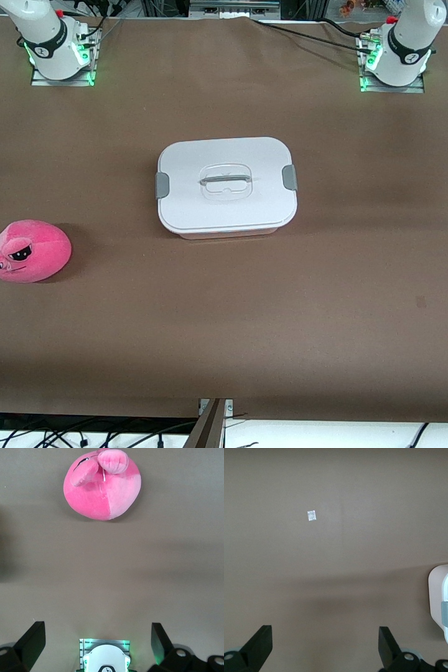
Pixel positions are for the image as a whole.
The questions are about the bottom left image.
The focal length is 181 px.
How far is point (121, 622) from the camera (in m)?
0.666
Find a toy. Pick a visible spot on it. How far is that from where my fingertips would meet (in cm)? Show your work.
Where the fingertips would meet: pixel (100, 626), depth ≈ 16.4 cm
Toy: pixel (101, 488), depth ≈ 37.4 cm
Forward = object depth - fingertip depth = 37.4 - 16.4 = 21.0 cm
Right of the fingertips ≈ -1.1 cm
Down from the fingertips ≈ -21.0 cm
Straight-line distance = sqrt(forward^2 + right^2 + down^2) = sqrt(21.0^2 + (-1.1)^2 + (-21.0)^2) = 29.7 cm
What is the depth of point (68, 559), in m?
0.578
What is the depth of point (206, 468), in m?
0.487
